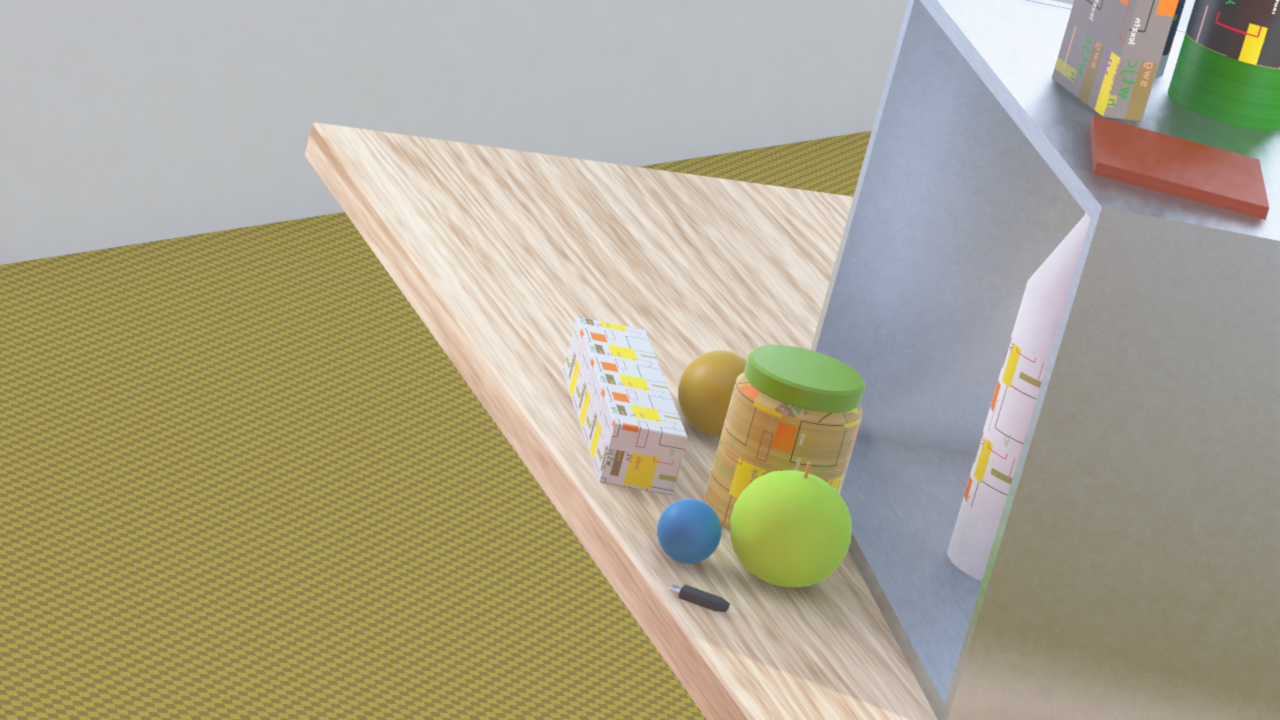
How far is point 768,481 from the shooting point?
2.692 m

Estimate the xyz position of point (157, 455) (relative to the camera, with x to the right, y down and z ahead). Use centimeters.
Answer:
(-56.8, 11.2, 518.8)

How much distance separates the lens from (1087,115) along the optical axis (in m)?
2.635

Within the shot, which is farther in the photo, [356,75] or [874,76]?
[874,76]

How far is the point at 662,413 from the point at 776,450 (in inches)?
4.29

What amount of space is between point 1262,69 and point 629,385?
0.464 meters

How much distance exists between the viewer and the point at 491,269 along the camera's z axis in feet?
10.303

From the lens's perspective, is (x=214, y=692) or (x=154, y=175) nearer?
(x=214, y=692)

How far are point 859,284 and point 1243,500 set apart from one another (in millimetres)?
458

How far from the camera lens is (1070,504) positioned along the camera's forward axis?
2519mm

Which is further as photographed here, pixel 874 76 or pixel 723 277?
pixel 874 76

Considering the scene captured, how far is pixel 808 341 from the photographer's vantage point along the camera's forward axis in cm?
316.7

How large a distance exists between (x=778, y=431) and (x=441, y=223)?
1.780 feet

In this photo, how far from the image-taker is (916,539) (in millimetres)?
2812

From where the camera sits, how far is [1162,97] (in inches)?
107.15

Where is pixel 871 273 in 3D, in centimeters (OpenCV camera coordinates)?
(15.4, -5.7, 292.5)

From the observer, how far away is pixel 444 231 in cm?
319.4
